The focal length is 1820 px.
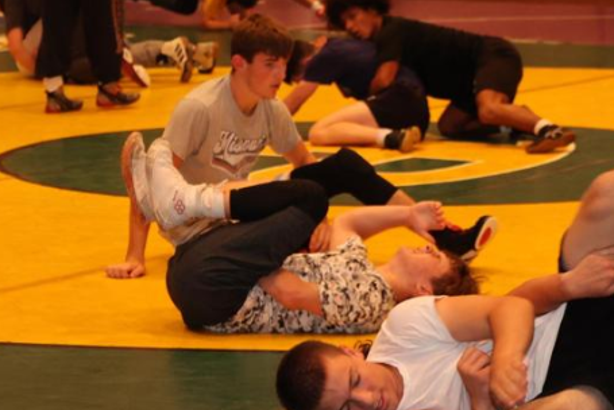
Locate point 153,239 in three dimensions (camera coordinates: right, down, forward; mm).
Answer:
(-623, 140, 7433)

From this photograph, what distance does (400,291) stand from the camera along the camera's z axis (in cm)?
583

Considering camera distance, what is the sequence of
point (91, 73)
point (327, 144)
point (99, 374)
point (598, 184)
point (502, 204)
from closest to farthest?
point (598, 184) < point (99, 374) < point (502, 204) < point (327, 144) < point (91, 73)

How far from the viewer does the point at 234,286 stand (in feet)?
18.8

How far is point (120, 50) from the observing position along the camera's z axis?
12006mm

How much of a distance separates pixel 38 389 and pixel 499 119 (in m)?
4.76

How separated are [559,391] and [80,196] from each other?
15.5ft

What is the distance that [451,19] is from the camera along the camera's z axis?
16.8 meters

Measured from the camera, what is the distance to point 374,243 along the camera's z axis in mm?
7296

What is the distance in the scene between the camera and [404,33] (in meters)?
9.65

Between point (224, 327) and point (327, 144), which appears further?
point (327, 144)

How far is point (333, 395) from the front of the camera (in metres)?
3.91

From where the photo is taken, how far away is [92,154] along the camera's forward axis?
9610 mm

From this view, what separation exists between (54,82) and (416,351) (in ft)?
24.1

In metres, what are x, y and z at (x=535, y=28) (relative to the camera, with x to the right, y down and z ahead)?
(1.98, -1.53, 15.81)

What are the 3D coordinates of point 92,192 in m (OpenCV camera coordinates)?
(-0.99, -0.06, 8.50)

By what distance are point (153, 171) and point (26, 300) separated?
0.78 meters

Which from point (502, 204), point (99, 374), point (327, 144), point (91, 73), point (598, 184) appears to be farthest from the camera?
point (91, 73)

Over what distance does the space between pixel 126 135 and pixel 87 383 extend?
5.00 m

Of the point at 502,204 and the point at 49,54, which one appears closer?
the point at 502,204

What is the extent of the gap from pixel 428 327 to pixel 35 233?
12.2 ft

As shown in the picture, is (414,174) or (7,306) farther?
(414,174)

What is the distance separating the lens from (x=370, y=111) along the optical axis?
9.77 metres
